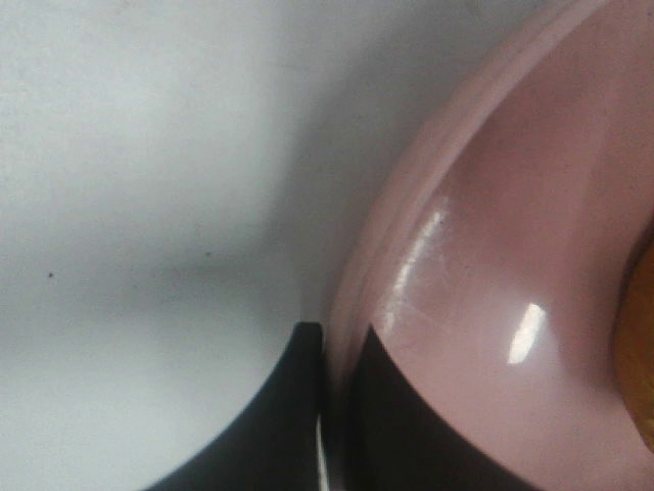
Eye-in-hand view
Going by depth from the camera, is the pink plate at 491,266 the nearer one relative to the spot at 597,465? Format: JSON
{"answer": true}
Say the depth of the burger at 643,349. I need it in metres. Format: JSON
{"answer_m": 0.128}
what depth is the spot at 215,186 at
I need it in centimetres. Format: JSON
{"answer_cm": 10.9}
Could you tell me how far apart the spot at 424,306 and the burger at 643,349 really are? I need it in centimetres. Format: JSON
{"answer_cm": 5.9}
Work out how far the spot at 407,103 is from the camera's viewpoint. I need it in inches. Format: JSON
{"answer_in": 4.4}
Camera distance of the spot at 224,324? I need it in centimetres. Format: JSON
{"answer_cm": 12.1}
